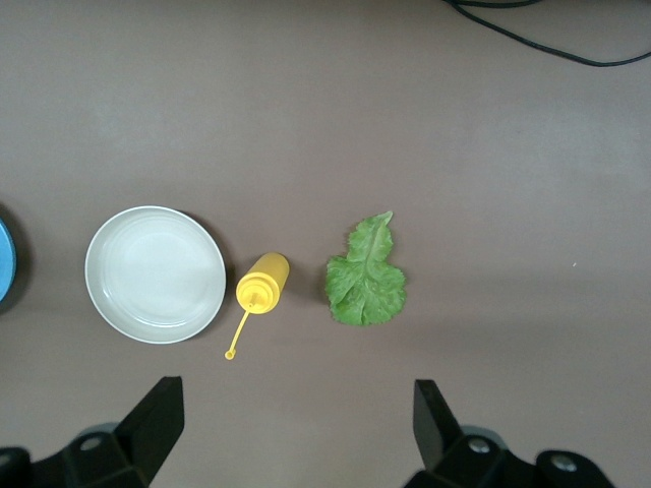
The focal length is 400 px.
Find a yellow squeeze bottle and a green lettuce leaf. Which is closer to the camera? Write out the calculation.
Yellow squeeze bottle: at (260, 287), depth: about 42.2 cm
Green lettuce leaf: at (364, 287), depth: about 55.9 cm
Compare the depths: 42.2 < 55.9
Closer: yellow squeeze bottle
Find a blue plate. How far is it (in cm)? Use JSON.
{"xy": [7, 251], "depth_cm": 55.0}
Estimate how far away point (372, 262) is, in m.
0.55
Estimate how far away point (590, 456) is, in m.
0.61
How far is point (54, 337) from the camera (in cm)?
59.2
